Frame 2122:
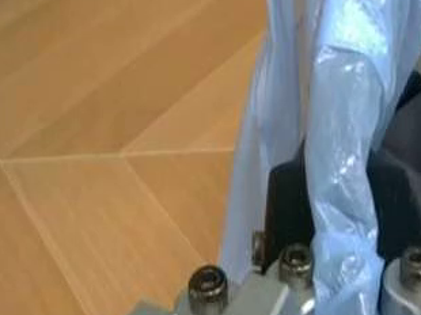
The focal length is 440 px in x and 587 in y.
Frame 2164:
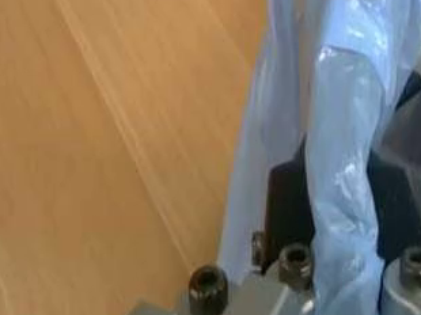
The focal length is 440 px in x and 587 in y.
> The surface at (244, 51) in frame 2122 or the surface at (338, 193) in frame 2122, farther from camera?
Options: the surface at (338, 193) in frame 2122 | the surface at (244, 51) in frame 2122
the surface at (244, 51) in frame 2122
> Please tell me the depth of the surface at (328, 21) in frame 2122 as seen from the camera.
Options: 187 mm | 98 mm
98 mm
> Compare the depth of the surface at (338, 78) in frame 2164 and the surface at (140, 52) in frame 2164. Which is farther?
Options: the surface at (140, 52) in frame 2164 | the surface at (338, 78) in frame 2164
the surface at (140, 52) in frame 2164
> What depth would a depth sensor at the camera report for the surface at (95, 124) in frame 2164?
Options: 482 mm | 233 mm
482 mm
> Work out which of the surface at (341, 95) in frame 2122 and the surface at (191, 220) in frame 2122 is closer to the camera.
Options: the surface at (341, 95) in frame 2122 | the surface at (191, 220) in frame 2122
the surface at (341, 95) in frame 2122
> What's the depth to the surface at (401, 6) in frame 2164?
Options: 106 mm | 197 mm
106 mm
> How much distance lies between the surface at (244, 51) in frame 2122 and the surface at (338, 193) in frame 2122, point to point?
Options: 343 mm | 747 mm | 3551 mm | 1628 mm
747 mm
